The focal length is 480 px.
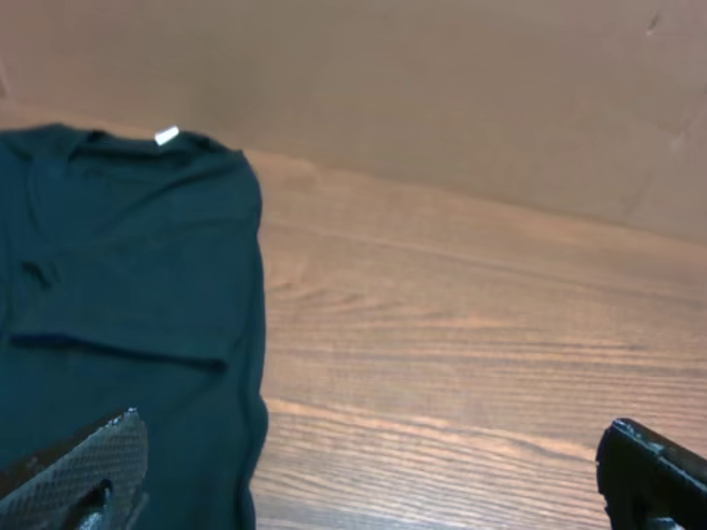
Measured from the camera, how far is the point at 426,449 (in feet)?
1.006

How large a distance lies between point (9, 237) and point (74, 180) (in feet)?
0.334

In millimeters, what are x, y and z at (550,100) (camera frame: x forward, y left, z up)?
(548, -230, 192)

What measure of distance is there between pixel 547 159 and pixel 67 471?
0.619 meters

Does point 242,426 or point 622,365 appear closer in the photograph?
point 242,426

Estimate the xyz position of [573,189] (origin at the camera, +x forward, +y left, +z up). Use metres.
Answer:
(0.618, -0.291, 0.100)

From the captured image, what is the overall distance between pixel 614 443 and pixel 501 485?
23.7 centimetres

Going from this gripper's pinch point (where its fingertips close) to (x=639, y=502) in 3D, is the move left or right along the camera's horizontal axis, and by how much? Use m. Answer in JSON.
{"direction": "right", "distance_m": 0.046}

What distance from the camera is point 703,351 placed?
1.460 feet

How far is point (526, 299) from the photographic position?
0.461 meters

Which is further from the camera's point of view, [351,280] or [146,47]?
[146,47]

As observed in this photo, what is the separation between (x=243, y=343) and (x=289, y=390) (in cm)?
4.7

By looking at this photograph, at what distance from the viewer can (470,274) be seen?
47.9cm

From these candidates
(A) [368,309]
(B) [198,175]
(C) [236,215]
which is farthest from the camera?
(B) [198,175]

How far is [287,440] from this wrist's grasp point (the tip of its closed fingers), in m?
0.218

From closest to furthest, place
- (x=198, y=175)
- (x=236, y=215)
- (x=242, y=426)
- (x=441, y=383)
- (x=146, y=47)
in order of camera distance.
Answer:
(x=242, y=426) < (x=441, y=383) < (x=236, y=215) < (x=198, y=175) < (x=146, y=47)

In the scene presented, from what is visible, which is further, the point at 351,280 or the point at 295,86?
the point at 295,86

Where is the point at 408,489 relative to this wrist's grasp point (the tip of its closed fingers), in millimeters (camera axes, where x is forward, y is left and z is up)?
(187, -29, -100)

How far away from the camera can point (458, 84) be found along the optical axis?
0.545 meters

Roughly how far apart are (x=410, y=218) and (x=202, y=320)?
0.282 m

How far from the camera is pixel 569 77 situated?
1.736 ft

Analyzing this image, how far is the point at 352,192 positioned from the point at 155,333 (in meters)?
0.312

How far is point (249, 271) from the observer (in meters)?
0.399

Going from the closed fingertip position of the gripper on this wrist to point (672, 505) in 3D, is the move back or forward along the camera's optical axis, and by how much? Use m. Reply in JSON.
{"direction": "back", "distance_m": 0.025}

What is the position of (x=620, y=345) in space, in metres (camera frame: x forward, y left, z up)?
(0.430, -0.248, -0.074)

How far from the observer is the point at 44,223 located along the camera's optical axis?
39.8 cm

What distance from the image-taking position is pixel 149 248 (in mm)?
396
